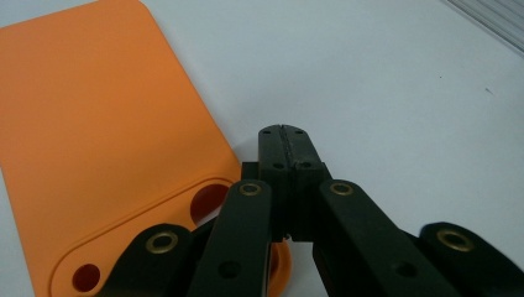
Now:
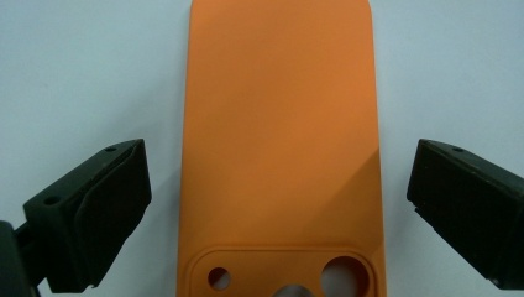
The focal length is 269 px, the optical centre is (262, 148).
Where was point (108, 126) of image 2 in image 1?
out of view
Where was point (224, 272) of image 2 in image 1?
moved
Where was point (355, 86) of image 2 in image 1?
[75, 133]
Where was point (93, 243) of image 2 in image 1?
on the gripper
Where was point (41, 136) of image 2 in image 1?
out of view
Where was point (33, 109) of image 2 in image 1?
out of view
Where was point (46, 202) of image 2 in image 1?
on the gripper
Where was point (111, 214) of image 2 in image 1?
on the gripper
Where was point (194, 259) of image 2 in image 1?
moved
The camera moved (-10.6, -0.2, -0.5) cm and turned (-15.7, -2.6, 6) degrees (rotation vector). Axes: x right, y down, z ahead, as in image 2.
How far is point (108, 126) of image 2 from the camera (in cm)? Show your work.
In image 1: out of view, so can't triangulate
Depth ≈ 11.5 cm
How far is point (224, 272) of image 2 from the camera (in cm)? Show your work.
In image 1: it moved, so can't triangulate
Depth ≈ 9.7 cm
